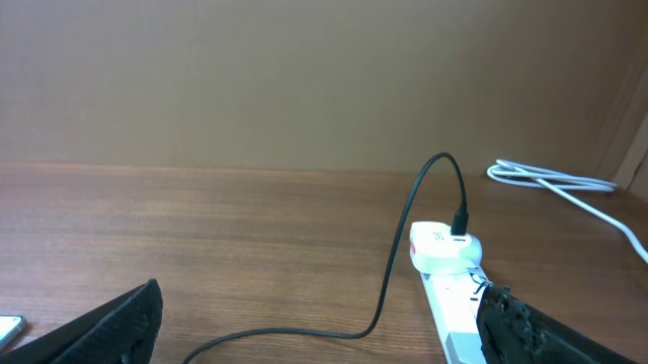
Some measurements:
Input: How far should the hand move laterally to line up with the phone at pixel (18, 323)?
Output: That's 27.6 centimetres to the left.
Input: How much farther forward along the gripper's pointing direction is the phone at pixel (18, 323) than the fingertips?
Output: 14.3 centimetres forward.
